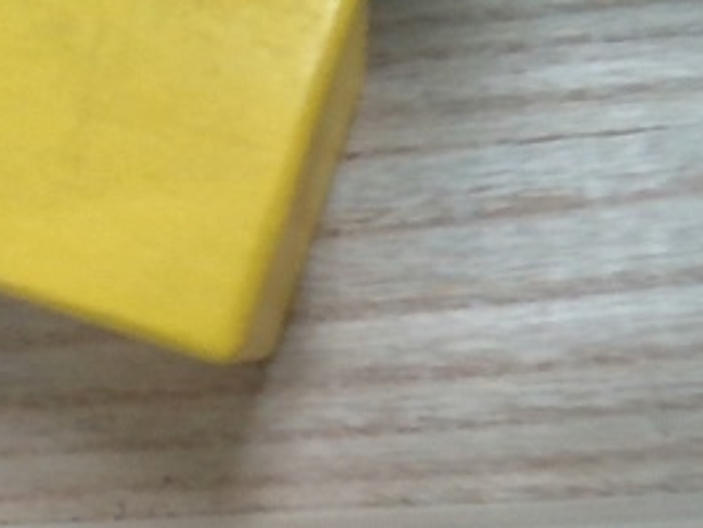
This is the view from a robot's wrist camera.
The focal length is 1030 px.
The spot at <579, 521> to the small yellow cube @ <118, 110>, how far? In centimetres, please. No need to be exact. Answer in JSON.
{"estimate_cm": 11}
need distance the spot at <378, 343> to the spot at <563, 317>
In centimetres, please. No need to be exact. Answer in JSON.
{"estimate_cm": 3}
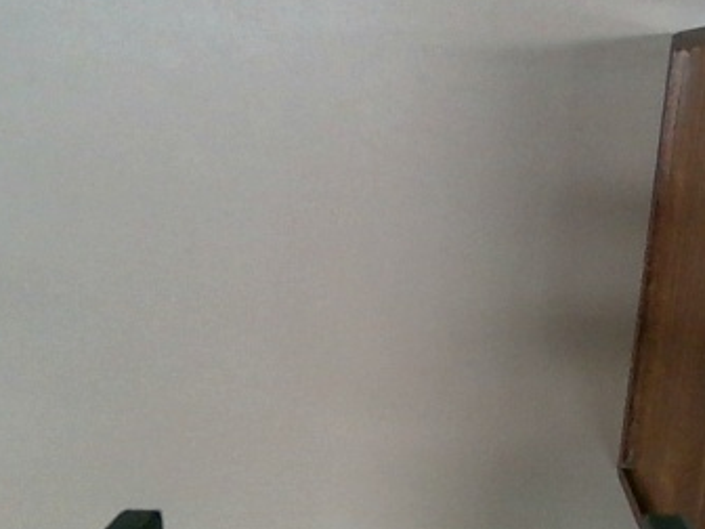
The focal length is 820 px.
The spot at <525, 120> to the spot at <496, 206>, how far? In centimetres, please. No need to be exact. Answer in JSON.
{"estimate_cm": 7}
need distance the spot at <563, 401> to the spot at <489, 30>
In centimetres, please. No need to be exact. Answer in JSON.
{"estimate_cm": 29}
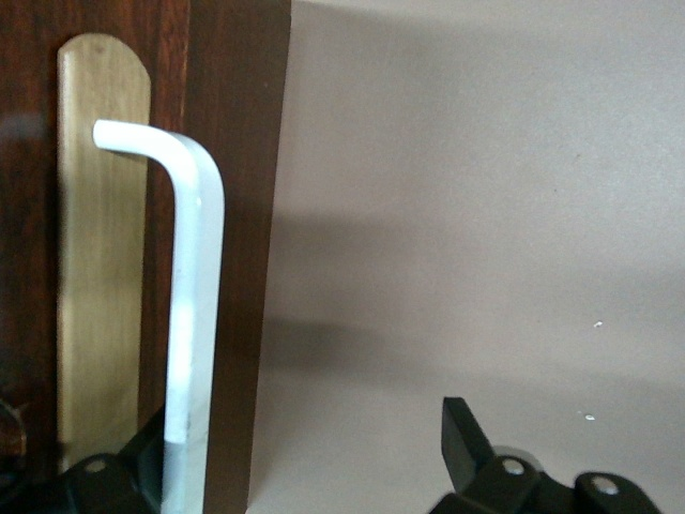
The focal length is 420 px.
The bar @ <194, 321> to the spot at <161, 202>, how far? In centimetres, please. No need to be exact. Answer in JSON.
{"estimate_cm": 5}
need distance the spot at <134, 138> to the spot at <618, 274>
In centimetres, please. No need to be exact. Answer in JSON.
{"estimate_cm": 24}
